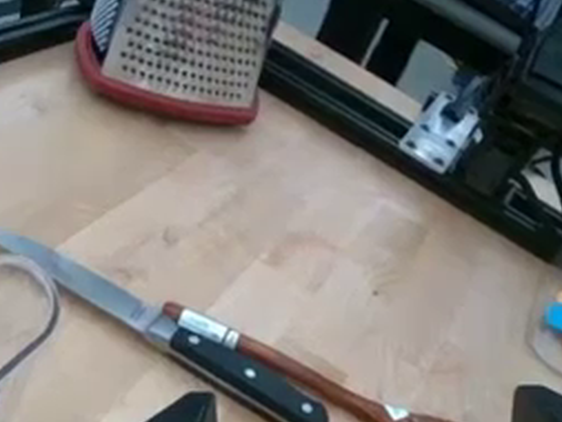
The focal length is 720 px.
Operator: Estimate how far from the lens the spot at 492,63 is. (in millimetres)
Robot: The camera is 963 mm from the spot at 492,63.
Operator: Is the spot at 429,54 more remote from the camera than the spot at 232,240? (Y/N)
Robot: Y
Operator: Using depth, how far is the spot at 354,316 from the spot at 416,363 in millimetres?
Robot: Close to 52 mm.
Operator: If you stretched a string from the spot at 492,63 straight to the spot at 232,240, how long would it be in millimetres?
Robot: They're about 597 mm apart.
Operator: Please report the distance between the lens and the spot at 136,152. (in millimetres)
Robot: Depth: 540 mm.
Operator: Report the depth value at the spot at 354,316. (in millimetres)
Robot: Depth: 485 mm.
